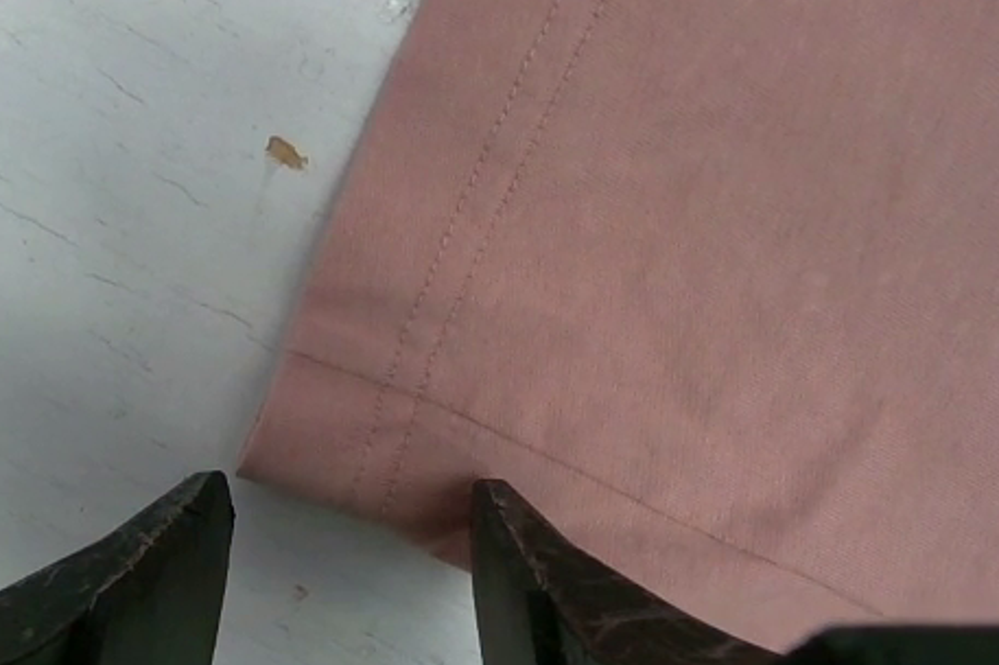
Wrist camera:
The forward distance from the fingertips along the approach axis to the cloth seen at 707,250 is 2.8 centimeters.
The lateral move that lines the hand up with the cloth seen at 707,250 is 6.0 centimeters to the right.
